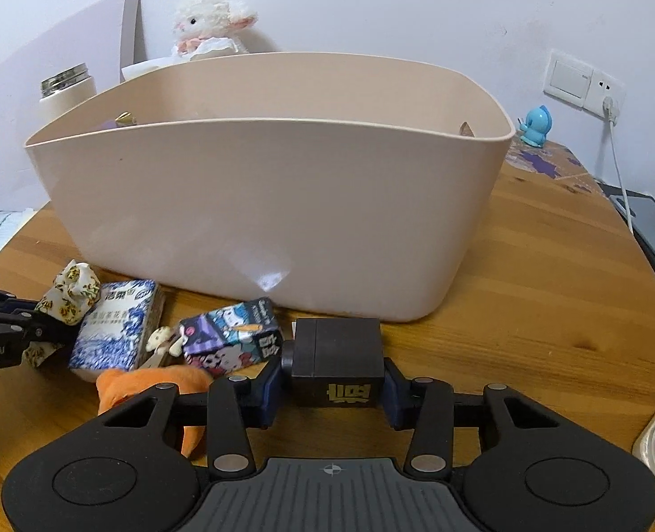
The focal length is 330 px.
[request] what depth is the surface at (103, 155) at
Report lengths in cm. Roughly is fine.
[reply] Approximately 12 cm
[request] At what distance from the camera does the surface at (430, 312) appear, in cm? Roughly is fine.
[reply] Approximately 18 cm
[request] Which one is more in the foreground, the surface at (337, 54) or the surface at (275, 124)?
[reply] The surface at (275, 124)
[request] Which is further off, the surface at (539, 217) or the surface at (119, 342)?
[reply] The surface at (539, 217)
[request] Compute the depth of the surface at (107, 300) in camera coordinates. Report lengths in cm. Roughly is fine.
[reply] Approximately 17 cm
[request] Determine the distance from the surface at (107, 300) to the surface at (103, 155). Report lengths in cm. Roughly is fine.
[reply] Approximately 9 cm
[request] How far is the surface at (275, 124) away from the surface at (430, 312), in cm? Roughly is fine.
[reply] Approximately 13 cm
